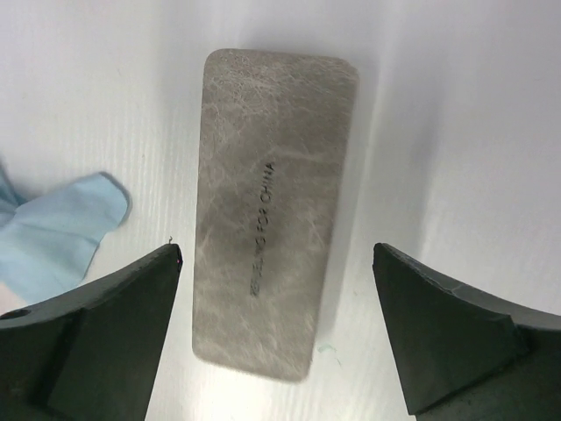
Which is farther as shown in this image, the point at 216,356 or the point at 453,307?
the point at 216,356

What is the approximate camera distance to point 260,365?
178mm

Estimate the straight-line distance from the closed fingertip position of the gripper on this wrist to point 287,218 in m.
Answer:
0.015

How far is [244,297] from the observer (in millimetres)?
170

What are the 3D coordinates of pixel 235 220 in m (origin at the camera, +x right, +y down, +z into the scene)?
(-0.021, 0.004, 0.160)

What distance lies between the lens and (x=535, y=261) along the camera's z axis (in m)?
0.169

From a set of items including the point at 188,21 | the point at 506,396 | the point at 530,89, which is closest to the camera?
the point at 506,396

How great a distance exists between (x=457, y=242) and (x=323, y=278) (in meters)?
0.073

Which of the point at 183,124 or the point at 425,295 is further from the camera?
the point at 183,124

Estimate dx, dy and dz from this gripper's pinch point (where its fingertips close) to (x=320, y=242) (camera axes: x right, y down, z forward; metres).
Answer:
(0.020, -0.003, 0.005)

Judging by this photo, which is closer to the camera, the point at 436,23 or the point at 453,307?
the point at 453,307

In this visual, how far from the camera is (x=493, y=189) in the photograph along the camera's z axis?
16.4 cm

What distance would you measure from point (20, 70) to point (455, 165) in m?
0.249

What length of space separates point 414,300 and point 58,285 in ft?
0.773

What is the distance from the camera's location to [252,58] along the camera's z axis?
141mm

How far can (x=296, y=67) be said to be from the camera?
13.8 cm

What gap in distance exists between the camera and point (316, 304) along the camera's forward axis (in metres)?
0.164

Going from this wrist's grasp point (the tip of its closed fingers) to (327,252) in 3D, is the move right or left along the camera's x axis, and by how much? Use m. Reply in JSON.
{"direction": "right", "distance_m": 0.023}

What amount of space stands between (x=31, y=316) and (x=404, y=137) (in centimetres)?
15.9

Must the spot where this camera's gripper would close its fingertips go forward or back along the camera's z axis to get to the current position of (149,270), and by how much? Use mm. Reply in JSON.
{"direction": "back", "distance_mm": 36}

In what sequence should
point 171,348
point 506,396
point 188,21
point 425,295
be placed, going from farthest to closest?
point 171,348 > point 188,21 > point 425,295 > point 506,396

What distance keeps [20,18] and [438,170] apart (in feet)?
0.797

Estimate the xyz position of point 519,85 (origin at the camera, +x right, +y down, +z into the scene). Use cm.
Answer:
(10.7, -5.6, 15.1)

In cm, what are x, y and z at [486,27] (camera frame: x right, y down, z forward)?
(9.0, -8.1, 14.8)

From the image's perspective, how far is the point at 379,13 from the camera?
0.155 m

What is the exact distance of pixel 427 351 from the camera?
9.7cm

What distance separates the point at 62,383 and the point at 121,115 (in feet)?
0.528
